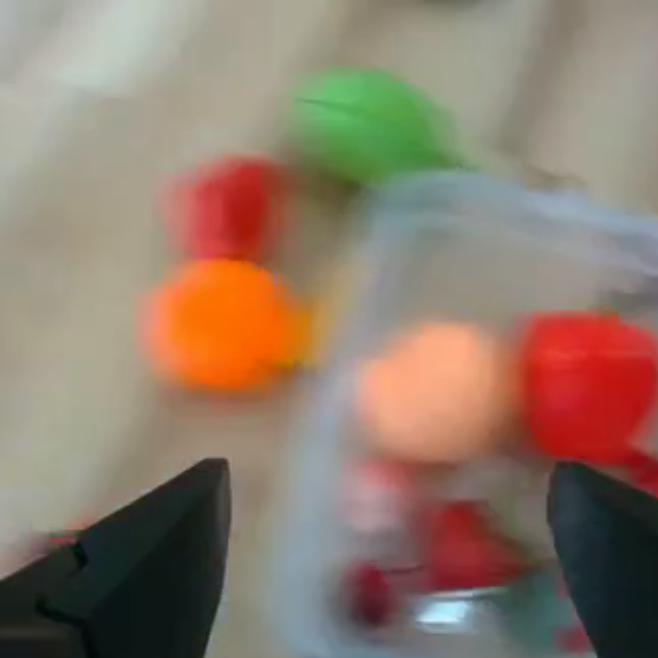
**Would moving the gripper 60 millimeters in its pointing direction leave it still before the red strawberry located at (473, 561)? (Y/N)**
Y

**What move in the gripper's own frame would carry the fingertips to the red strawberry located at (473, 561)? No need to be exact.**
4 centimeters right, then 9 centimeters down, then 10 centimeters forward

